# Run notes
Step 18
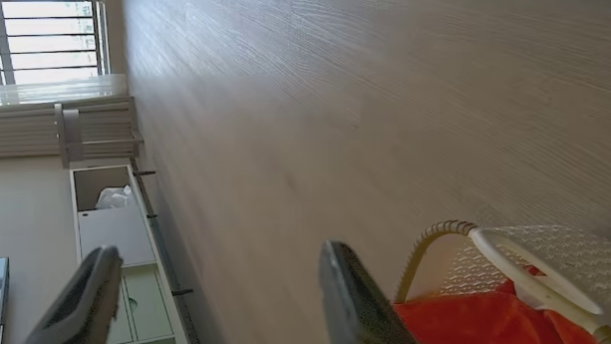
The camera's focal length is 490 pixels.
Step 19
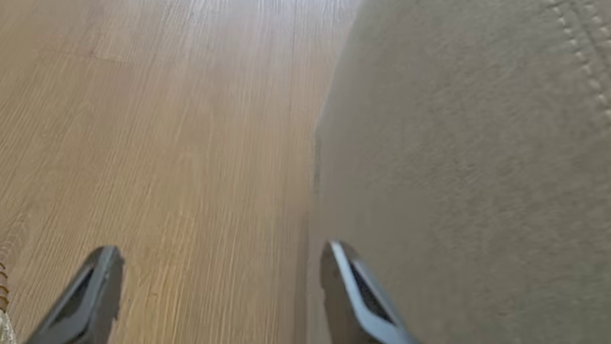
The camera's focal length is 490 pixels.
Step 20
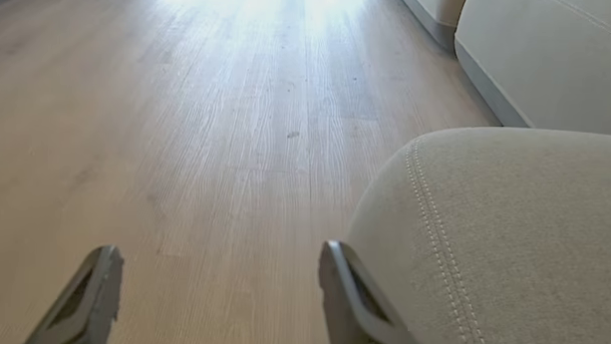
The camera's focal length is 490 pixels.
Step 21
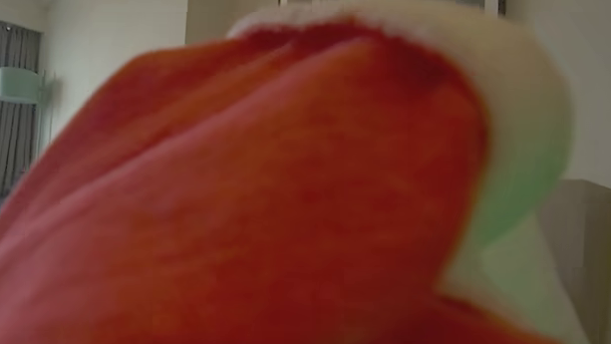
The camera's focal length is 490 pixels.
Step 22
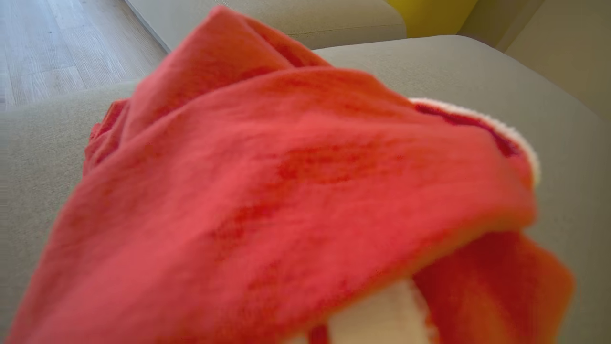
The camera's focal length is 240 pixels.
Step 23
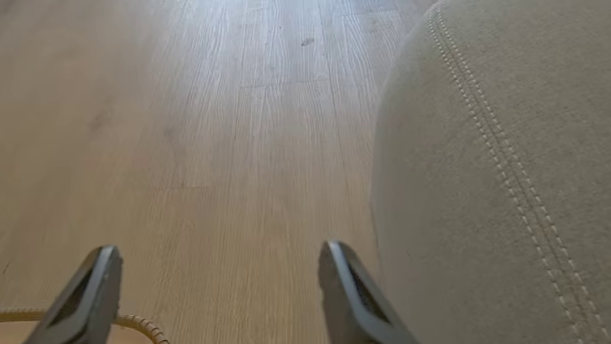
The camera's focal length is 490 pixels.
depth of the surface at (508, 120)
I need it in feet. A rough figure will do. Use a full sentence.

The camera is separated from the surface at (508, 120) by 1 foot.

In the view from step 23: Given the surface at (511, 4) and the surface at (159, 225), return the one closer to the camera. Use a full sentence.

Of the two, the surface at (511, 4) and the surface at (159, 225), the one nearest the camera is the surface at (511, 4).

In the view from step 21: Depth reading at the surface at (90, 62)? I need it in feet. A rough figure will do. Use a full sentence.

The surface at (90, 62) appears at a camera distance of 9 feet.

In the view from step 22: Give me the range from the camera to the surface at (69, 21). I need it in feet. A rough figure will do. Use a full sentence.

The depth of the surface at (69, 21) is 3 feet.

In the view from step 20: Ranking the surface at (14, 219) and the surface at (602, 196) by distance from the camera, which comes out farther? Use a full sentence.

Comparing the surface at (602, 196) and the surface at (14, 219), the more distant object is the surface at (14, 219).

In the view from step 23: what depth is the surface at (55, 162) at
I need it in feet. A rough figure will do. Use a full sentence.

The distance from the camera to the surface at (55, 162) comes out to 3 feet.

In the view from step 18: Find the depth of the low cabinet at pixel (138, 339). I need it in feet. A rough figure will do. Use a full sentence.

The depth of the low cabinet at pixel (138, 339) is 6 feet.

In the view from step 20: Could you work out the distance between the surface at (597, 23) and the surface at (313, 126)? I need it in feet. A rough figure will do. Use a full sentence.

The vector from the surface at (597, 23) to the surface at (313, 126) has a length of 2 feet.

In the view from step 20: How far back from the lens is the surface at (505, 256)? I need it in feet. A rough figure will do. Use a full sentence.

The surface at (505, 256) is at a depth of 1 foot.

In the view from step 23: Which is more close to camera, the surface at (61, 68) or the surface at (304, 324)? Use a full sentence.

Of the surface at (61, 68) and the surface at (304, 324), the shallower in depth is the surface at (304, 324).

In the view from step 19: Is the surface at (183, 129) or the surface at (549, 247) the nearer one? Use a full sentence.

Looking at the surface at (183, 129) and the surface at (549, 247), what sits nearer the lens is the surface at (549, 247).

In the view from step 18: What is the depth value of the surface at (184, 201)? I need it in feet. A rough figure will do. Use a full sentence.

The z-distance from the camera to the surface at (184, 201) is 7 feet.

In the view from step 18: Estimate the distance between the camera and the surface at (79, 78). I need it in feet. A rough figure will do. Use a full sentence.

Along the camera's viewing axis, the surface at (79, 78) is 11 feet out.

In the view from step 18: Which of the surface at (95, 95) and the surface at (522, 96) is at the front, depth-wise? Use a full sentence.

For the surface at (95, 95) versus the surface at (522, 96), closer to the camera is the surface at (522, 96).

